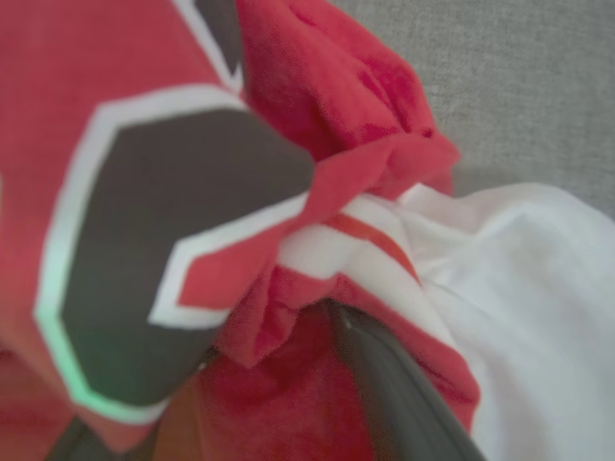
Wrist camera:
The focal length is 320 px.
Looking at this photo, what's the depth of point (424,29)? Tell me briefly. -> Somewhere near 0.107 m.
the depth at point (434,24)? Tell me briefly. -> It's roughly 0.108 m from the lens.
Now find how far point (492,141) is from point (403,381). Tell me briefly. -> Straight line: 0.081 m.
Determine whether point (491,180) or point (412,385) is closer to the camera. Tell me briefly. -> Point (412,385).
Find how much deeper point (501,32) is than point (403,381) in this image. Tell me briefly. -> Roughly 0.042 m farther from the camera.
Estimate the real-world distance between point (501,32) and point (434,24). Tell me briefly. -> Close to 0.025 m.
